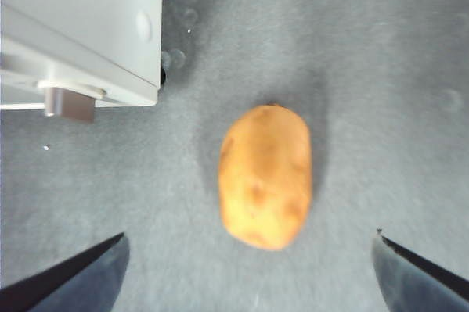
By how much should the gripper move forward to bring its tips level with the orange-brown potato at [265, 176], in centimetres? 8.7 cm.
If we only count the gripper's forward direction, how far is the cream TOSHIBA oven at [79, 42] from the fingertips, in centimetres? 6.7 cm.
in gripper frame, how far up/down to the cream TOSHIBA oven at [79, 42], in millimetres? 70 mm up.
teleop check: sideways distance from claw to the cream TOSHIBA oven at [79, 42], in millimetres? 85 mm left.
